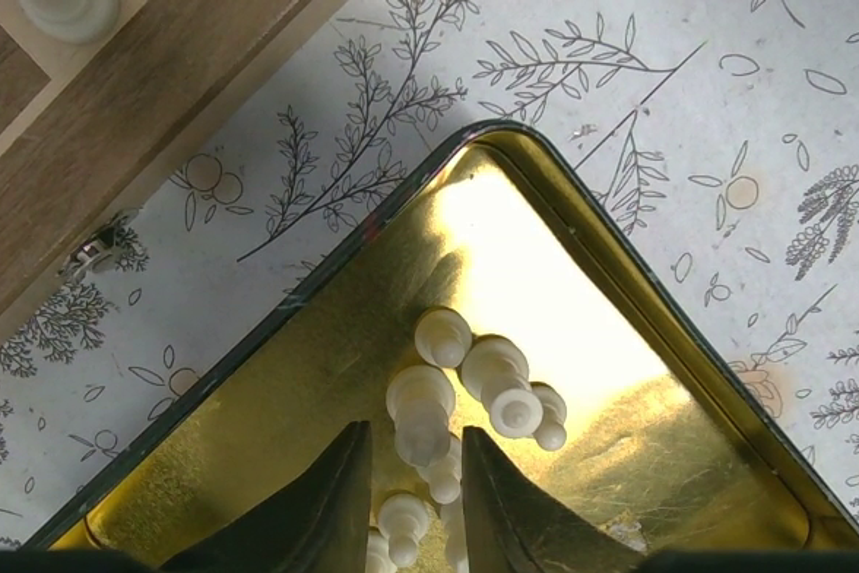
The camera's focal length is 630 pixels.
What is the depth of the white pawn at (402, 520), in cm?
18.1
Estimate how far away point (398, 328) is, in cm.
18.0
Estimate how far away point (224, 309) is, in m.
0.181
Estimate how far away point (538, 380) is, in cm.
18.5
